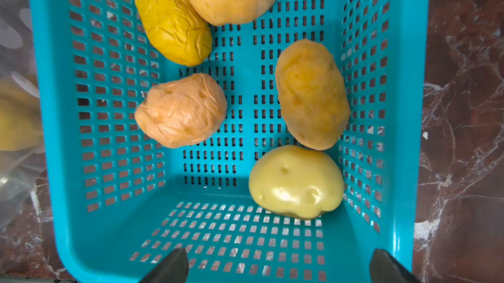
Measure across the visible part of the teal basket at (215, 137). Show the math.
Real size ≈ 26.3 cm
Endpoints: (44, 137), (419, 137)
Apparent size = 419 - 44 = 375 px
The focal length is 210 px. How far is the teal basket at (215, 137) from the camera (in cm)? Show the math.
Depth = focal length * real size / apparent size = 210 * 26.3 / 375 = 14.7 cm
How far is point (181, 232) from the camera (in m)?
0.203
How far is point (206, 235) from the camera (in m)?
0.201
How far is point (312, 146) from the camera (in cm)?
18.3
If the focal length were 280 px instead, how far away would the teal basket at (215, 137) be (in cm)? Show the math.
Depth = focal length * real size / apparent size = 280 * 26.3 / 375 = 19.6 cm
